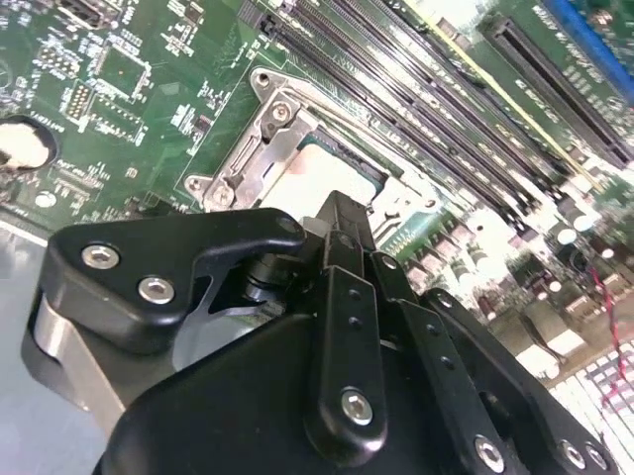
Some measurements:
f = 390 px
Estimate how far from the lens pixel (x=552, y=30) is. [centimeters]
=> It's 15.0cm away.
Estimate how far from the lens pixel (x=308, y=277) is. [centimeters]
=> It's 11.2cm away.
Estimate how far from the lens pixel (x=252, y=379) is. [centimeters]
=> It's 6.7cm away.
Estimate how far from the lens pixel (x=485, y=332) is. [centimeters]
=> It's 10.9cm away.
